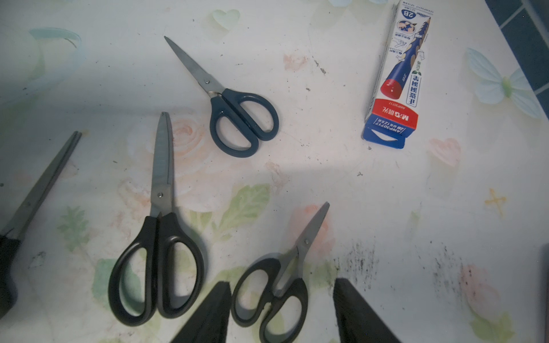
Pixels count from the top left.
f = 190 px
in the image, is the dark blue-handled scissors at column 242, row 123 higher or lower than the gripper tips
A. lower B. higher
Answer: B
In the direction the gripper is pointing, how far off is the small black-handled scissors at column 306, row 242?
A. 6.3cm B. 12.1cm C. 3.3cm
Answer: A
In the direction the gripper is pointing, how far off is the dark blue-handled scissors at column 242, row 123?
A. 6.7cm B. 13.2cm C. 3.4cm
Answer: B
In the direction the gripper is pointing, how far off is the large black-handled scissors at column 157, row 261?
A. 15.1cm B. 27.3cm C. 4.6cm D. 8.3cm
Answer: C
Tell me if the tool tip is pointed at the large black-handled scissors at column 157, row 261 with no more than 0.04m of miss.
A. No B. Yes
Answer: A
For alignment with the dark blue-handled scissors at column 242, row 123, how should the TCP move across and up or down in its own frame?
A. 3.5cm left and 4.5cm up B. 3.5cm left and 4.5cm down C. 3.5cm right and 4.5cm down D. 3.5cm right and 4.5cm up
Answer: A
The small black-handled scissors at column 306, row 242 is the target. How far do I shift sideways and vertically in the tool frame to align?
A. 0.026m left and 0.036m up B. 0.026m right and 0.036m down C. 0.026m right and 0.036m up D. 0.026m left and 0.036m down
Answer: B
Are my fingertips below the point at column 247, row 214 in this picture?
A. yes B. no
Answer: A
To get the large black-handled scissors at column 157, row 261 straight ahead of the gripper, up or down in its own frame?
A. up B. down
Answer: B
